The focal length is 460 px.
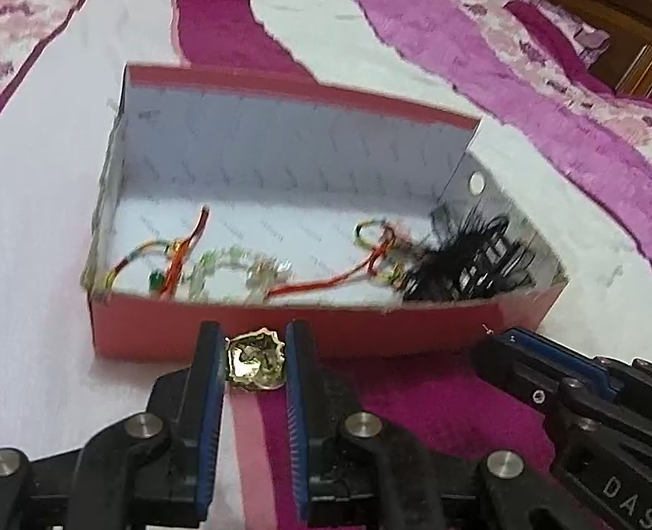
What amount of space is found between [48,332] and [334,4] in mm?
1073

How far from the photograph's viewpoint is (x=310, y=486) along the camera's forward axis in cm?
6.7

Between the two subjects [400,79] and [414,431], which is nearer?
[414,431]

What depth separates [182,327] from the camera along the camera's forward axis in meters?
0.186

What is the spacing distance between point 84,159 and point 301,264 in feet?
0.603

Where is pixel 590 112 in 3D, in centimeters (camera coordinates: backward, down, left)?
(-91.4, -33.2, -63.5)

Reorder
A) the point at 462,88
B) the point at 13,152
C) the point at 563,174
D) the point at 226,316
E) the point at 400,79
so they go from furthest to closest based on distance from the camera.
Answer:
1. the point at 462,88
2. the point at 400,79
3. the point at 563,174
4. the point at 13,152
5. the point at 226,316

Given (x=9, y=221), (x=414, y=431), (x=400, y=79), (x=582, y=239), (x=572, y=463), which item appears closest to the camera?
(x=572, y=463)

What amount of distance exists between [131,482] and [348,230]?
0.271 meters

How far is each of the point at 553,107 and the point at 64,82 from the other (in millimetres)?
894

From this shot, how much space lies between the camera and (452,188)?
0.378 meters

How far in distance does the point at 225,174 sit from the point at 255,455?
0.689 feet

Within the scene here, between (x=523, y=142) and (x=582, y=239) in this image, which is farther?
(x=523, y=142)

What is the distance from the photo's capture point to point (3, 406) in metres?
0.152

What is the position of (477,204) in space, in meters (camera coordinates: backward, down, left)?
(-0.357, -0.046, -0.123)

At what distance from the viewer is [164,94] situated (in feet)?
0.874

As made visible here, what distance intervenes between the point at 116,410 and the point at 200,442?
0.413ft

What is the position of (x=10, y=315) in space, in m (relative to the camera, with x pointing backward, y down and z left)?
(-0.186, 0.028, 0.151)

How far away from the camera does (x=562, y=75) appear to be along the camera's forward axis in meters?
1.170

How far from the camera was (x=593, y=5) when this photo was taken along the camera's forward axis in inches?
51.31

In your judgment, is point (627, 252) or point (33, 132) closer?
point (33, 132)

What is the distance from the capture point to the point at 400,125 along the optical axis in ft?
1.087

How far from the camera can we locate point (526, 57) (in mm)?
1188
